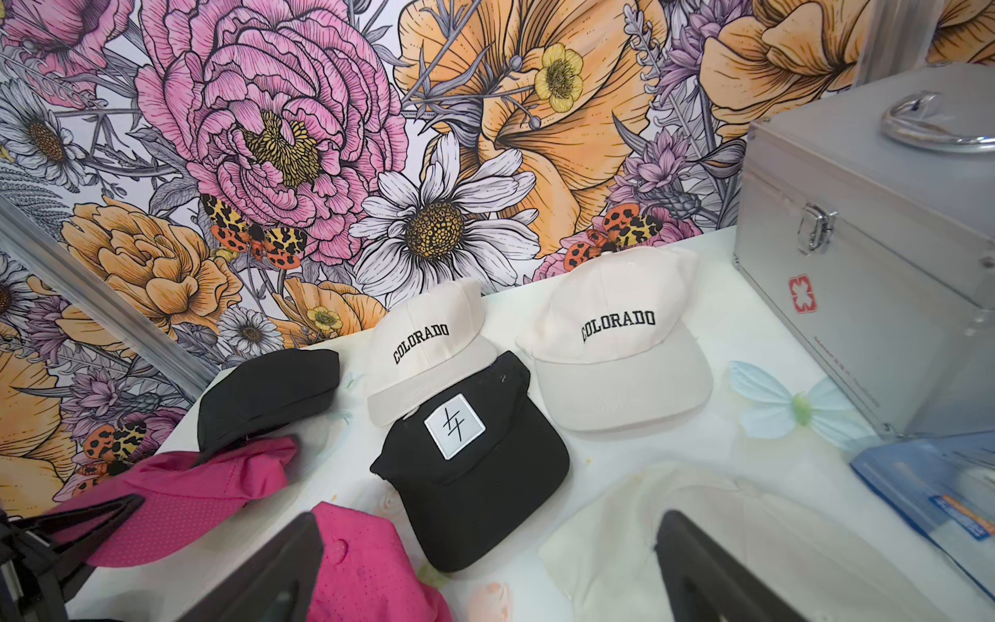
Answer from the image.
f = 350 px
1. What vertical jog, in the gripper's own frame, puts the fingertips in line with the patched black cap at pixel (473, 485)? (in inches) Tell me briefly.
Shift 7.5 inches down.
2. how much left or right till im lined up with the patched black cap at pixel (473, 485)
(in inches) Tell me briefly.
0.6 inches left or so.
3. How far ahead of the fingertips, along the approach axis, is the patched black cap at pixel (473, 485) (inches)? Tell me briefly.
Estimated 6.8 inches.
